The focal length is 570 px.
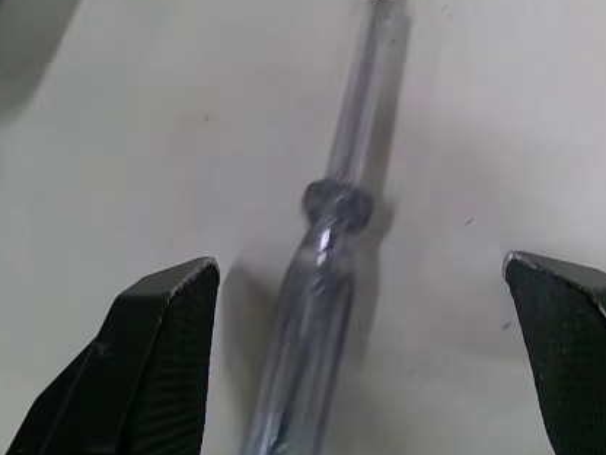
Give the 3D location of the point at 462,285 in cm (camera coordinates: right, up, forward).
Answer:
(2.8, -1.0, 10.1)

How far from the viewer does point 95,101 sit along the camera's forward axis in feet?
0.380

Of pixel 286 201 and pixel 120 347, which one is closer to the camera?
pixel 120 347

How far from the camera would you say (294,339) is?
9.7cm

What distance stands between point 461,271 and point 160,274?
52mm

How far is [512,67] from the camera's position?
10.7cm

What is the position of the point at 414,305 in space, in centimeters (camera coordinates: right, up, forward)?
(2.0, -1.4, 10.2)

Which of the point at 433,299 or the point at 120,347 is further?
the point at 433,299

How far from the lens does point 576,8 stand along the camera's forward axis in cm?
10.7

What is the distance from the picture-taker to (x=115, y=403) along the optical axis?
62mm

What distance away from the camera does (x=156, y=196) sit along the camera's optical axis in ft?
0.365

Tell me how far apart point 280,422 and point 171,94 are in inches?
2.60

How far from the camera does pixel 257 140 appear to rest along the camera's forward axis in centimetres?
11.1

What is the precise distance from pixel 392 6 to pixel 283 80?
0.085ft

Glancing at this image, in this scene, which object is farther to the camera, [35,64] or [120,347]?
[35,64]

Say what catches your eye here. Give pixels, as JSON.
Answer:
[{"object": "clear screwdriver", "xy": [335, 242]}]

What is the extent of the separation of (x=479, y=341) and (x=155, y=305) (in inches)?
2.21

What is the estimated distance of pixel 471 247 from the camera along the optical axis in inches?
4.03
